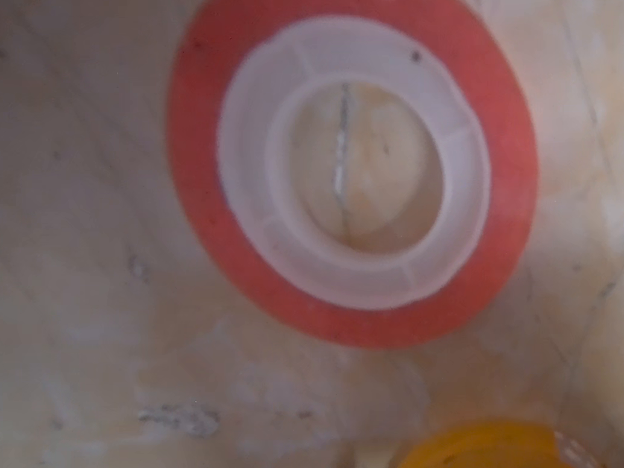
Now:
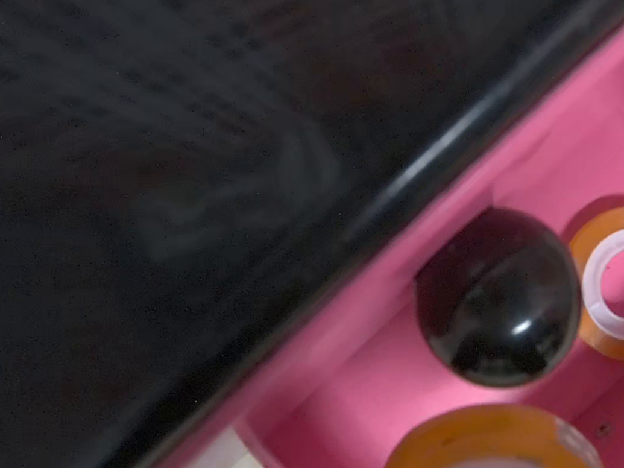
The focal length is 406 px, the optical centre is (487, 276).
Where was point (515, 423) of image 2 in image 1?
moved
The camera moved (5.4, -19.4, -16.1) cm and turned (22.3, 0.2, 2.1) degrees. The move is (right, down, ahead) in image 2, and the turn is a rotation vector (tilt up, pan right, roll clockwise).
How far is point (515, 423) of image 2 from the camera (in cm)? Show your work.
Same point in image 1: it moved, so can't triangulate
Depth ≈ 7.9 cm
